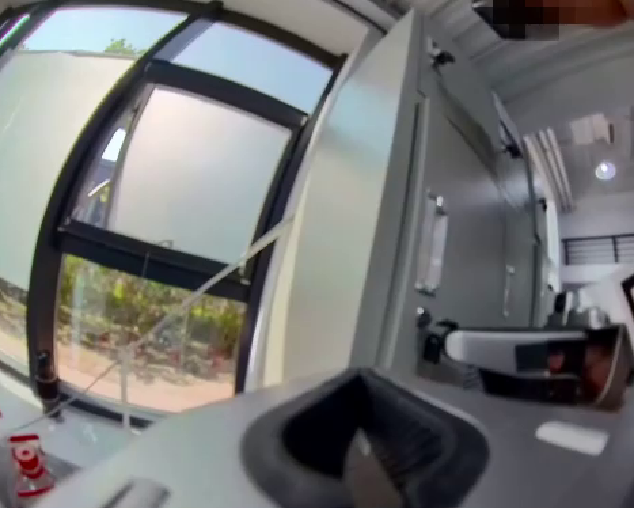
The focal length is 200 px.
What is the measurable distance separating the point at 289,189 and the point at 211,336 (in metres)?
0.685

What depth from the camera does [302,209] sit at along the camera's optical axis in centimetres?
51.2

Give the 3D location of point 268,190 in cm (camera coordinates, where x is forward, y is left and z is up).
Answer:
(90.8, 22.1, 28.1)

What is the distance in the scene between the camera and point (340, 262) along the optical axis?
0.226m

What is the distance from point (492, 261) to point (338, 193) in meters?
0.281

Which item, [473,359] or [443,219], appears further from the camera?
[443,219]

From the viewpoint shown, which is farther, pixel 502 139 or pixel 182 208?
pixel 182 208

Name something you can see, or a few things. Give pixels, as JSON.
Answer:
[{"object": "tall window", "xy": [151, 219]}]

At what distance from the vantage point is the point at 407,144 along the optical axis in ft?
0.683

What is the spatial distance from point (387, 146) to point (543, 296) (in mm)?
685

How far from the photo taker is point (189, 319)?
763 mm

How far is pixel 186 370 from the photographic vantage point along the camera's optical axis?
73.0 cm

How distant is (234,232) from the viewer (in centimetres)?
84.4

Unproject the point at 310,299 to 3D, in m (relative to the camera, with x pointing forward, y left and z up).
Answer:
(0.280, 0.010, -0.063)

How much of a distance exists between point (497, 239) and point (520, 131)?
1.750 metres

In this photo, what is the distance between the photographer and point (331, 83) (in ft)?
3.346

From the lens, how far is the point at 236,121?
88.2cm

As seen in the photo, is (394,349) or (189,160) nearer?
(394,349)
